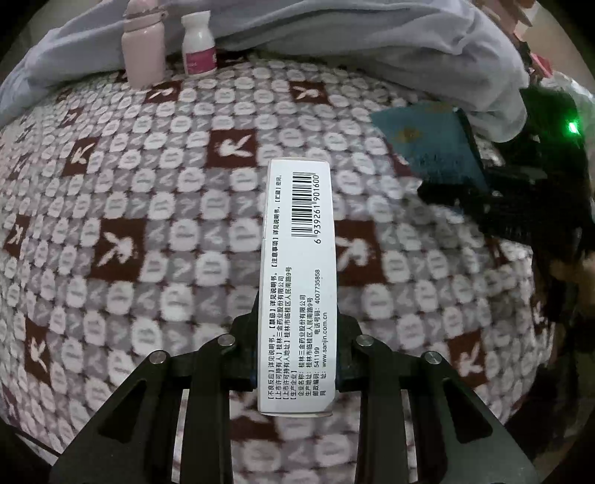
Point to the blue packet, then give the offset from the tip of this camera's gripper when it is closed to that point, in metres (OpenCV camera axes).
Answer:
(430, 145), offset (0.102, -0.108, 0.008)

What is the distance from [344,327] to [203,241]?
0.13m

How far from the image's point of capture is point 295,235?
3.44 inches

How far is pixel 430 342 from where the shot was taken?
15.1cm

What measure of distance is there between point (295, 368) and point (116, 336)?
14.2 centimetres

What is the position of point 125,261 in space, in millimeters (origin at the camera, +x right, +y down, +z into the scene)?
(-134, 15, 147)

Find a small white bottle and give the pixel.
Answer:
(199, 44)

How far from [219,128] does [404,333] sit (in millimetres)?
264

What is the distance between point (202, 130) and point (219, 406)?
24.7 cm

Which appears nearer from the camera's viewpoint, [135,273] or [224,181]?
[135,273]

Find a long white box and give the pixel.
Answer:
(298,282)

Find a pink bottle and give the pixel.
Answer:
(142, 44)

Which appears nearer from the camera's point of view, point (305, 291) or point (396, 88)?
point (305, 291)

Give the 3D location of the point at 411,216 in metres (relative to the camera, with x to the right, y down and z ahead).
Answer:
(0.115, -0.027, 0.204)

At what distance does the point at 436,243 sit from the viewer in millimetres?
193

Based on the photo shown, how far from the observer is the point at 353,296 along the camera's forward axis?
6.54 inches

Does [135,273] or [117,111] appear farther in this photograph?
[117,111]

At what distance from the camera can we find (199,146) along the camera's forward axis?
20.4cm

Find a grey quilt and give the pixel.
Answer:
(335, 33)

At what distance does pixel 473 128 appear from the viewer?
262 mm

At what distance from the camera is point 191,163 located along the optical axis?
195mm

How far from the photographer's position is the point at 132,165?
0.18 metres
